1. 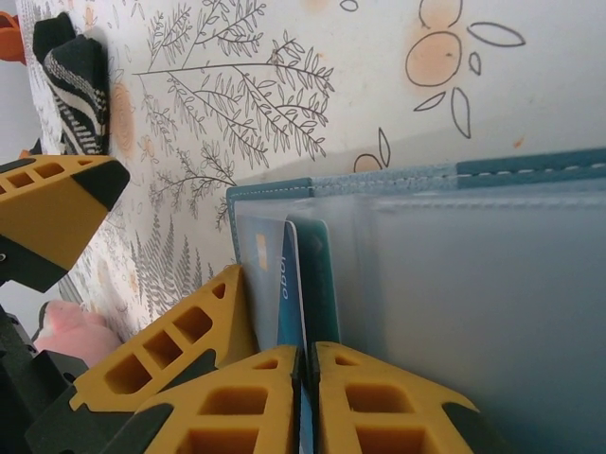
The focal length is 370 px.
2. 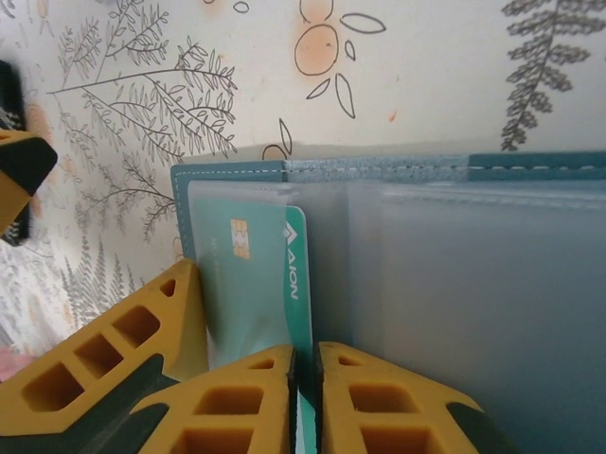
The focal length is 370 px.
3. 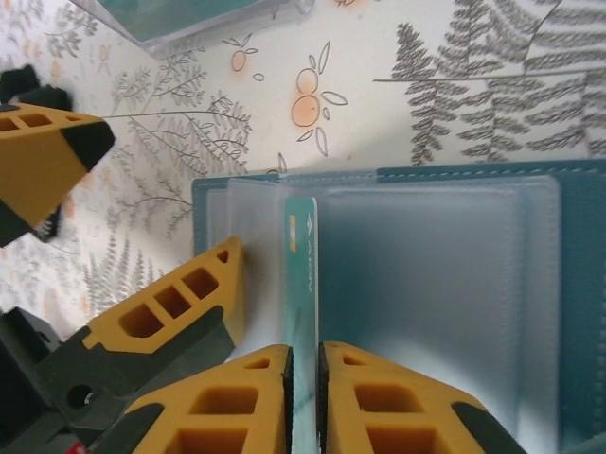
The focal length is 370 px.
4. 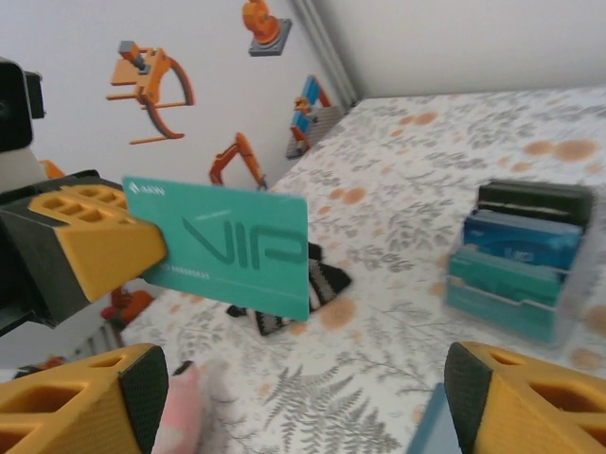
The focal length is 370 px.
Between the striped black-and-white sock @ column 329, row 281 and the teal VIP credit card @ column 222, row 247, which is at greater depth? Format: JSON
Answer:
{"value": "striped black-and-white sock"}
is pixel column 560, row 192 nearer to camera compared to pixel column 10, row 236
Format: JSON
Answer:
{"value": false}
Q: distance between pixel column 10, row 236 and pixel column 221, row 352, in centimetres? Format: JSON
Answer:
{"value_cm": 38}
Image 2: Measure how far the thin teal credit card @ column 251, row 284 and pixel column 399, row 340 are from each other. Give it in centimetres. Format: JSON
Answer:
{"value_cm": 4}
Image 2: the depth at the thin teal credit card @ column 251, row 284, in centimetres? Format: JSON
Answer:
{"value_cm": 11}
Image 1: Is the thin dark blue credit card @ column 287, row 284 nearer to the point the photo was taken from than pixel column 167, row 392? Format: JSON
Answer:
{"value": false}
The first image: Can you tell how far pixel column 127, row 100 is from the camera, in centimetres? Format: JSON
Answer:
{"value_cm": 22}
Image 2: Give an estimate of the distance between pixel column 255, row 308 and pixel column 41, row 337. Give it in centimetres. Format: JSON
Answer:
{"value_cm": 33}
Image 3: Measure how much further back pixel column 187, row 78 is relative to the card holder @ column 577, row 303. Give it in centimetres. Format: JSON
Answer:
{"value_cm": 9}
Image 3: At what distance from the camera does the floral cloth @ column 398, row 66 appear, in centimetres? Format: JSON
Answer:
{"value_cm": 11}
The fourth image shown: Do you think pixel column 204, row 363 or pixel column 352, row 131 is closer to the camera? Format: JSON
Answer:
{"value": "pixel column 204, row 363"}
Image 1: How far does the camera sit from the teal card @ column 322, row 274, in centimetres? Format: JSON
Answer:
{"value_cm": 10}
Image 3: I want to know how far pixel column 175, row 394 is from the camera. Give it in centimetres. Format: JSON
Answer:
{"value_cm": 7}
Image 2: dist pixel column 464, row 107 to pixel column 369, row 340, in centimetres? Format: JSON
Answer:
{"value_cm": 6}
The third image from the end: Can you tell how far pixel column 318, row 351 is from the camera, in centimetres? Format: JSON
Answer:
{"value_cm": 8}
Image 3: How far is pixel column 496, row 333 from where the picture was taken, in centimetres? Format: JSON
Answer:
{"value_cm": 9}
